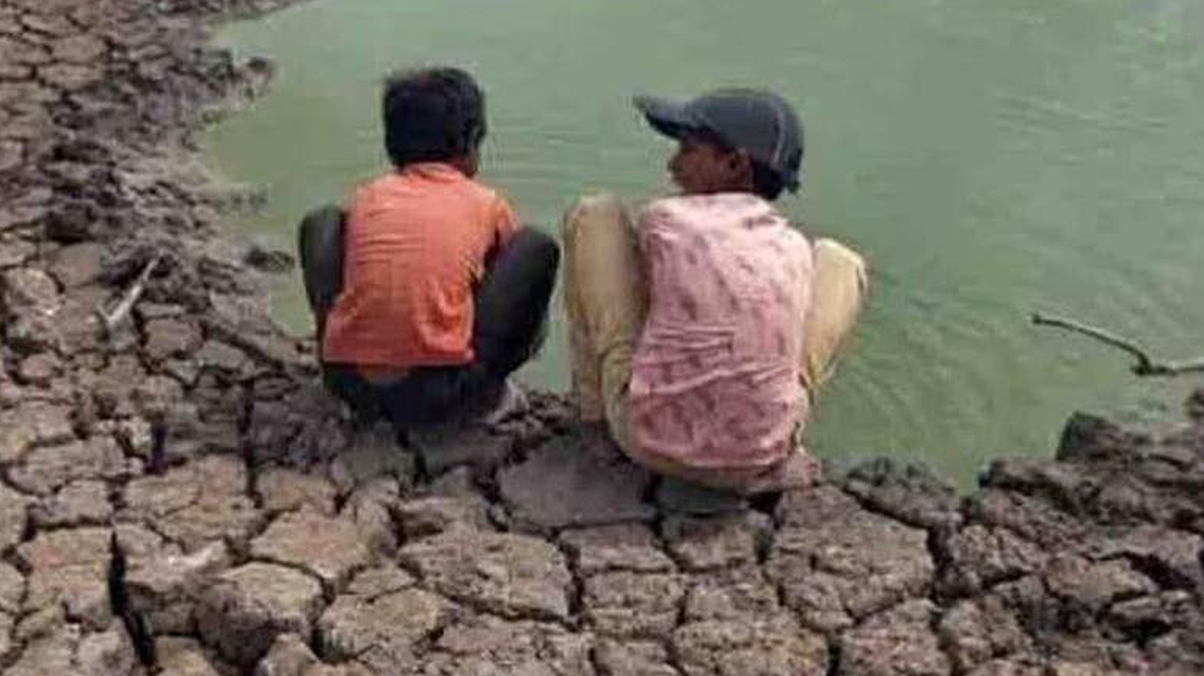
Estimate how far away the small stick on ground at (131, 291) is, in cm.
487.9
